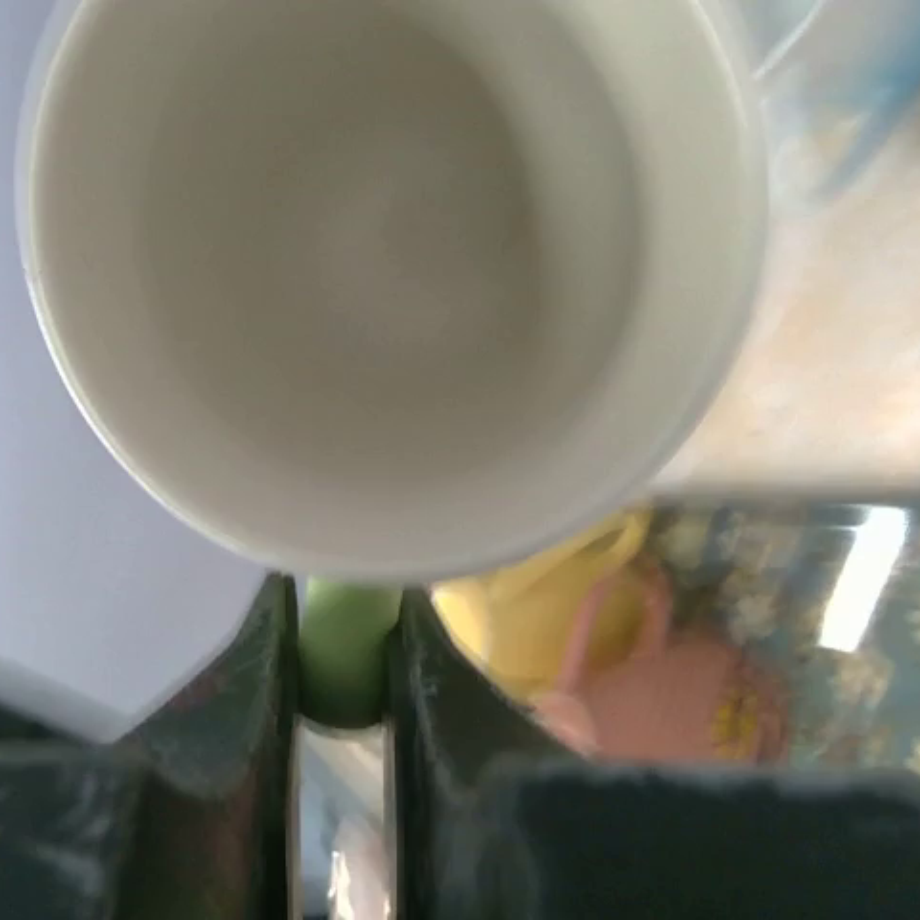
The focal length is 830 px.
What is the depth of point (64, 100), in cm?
8.6
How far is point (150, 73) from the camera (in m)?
0.094
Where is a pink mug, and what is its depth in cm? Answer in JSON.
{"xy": [687, 704], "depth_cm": 35.6}
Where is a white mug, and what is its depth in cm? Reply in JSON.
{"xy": [393, 211], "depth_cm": 11.4}
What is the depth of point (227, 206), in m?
0.109
